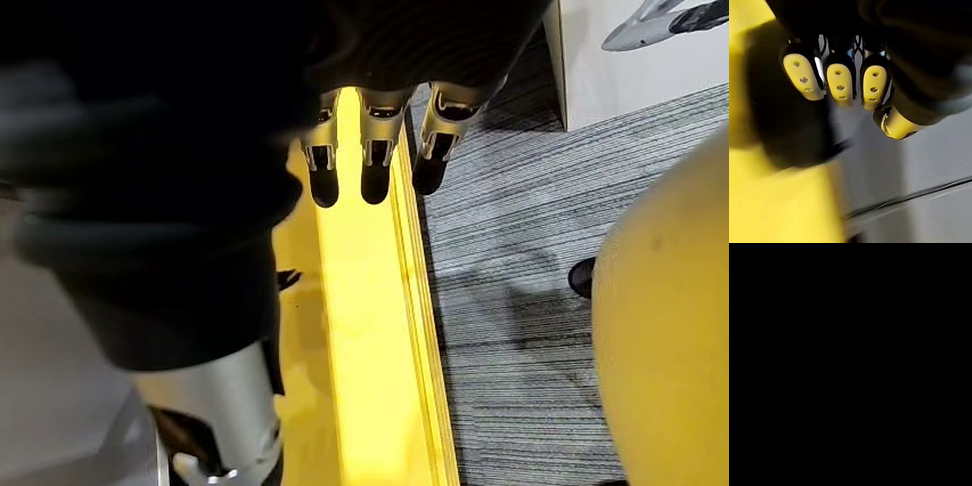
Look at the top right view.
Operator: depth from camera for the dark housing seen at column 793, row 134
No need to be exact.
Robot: 18 centimetres or so.
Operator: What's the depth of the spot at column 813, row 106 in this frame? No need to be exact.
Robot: Roughly 20 centimetres.
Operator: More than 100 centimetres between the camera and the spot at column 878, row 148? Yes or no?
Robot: No.
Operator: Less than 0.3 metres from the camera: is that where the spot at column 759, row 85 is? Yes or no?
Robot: Yes.
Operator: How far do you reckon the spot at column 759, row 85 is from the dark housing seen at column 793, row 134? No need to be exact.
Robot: Roughly 6 centimetres.
